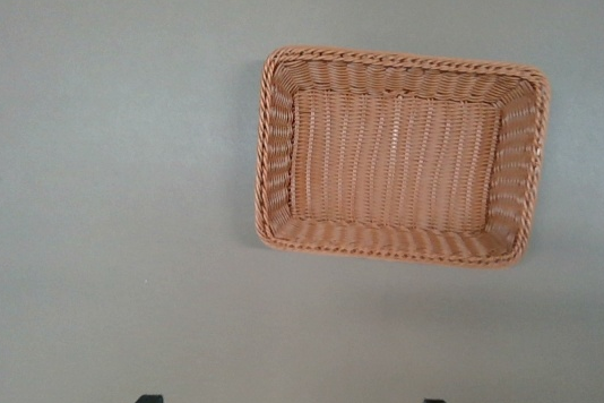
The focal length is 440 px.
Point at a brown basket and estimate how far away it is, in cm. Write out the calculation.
Pixel: (397, 61)
Endpoints: (257, 144), (539, 170)
Size in pixels = sqrt((539 - 257)^2 + (170 - 144)^2) = 283 px
Real size: about 34.5 cm
Distance = focal length * real size / size in pixels = 440 * 34.5 / 283 = 53.6 cm
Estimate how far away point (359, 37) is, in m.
0.570
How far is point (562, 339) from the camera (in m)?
0.640
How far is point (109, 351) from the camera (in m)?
0.663
